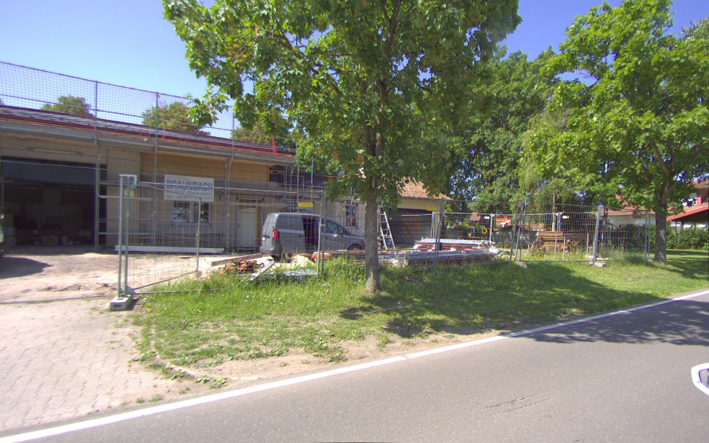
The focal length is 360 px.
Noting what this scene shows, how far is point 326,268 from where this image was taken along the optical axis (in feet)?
26.0

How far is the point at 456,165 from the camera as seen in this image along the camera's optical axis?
33.7m

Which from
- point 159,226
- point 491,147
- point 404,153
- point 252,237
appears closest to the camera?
point 404,153

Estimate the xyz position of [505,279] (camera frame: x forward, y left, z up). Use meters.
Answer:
(9.15, -3.73, -1.34)

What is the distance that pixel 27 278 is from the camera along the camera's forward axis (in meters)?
8.26

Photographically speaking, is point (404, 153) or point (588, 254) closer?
point (404, 153)

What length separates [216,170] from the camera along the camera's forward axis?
745 inches

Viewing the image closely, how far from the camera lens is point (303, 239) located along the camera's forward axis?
14.6 metres

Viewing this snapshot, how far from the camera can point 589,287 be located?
9.18 metres

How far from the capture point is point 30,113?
1321 centimetres

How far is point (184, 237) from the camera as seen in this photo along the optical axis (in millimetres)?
18136

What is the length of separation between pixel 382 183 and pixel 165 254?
34.0ft

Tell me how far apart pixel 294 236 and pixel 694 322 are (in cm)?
1082

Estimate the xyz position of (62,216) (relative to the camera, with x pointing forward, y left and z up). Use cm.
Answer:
(2517, 2039, 52)

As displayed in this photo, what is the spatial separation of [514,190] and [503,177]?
2377 mm

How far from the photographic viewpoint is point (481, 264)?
10489mm

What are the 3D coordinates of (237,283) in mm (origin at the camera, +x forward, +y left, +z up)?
(6805, 2234, -1073)

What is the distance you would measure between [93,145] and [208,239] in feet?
21.3

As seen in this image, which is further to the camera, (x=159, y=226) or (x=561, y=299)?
(x=159, y=226)

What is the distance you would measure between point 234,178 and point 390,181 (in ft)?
46.5

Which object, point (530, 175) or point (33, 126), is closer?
point (33, 126)

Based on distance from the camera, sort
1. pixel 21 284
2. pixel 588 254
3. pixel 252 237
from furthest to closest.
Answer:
pixel 252 237, pixel 588 254, pixel 21 284

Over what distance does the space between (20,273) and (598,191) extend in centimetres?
3125
